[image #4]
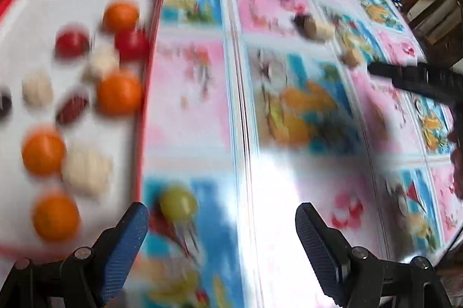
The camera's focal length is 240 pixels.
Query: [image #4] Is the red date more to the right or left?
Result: left
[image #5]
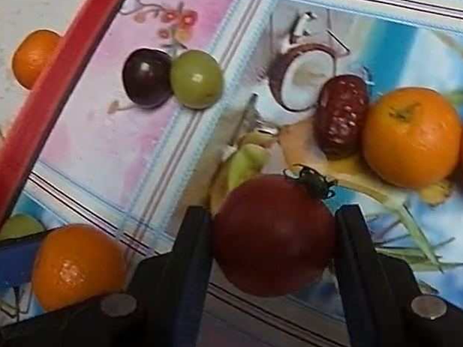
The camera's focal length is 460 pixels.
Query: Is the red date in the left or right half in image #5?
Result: right
